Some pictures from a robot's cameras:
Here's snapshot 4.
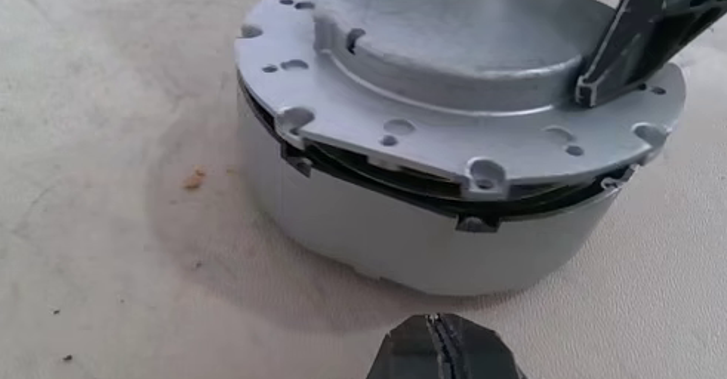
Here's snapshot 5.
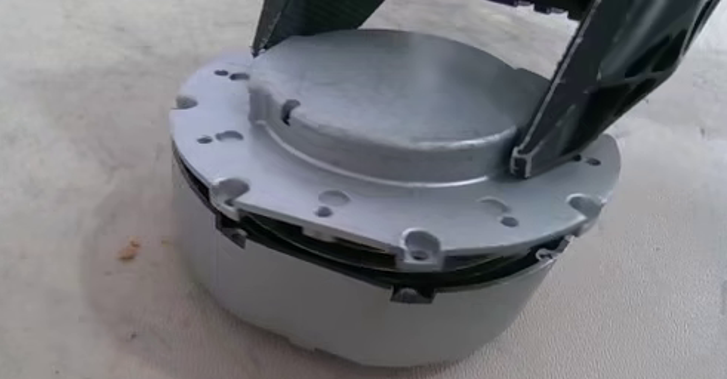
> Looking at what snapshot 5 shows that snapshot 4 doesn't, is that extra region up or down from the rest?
Up
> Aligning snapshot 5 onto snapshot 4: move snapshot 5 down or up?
Up
